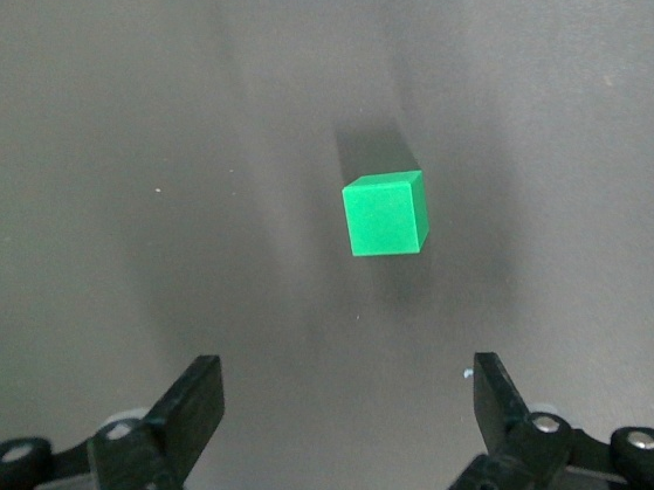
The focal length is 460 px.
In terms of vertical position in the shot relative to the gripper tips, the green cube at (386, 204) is further up.
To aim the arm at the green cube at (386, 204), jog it 1.4 centimetres to the right and 6.2 centimetres up.
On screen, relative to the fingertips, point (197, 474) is lower.
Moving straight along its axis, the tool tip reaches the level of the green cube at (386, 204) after 5.8 centimetres.
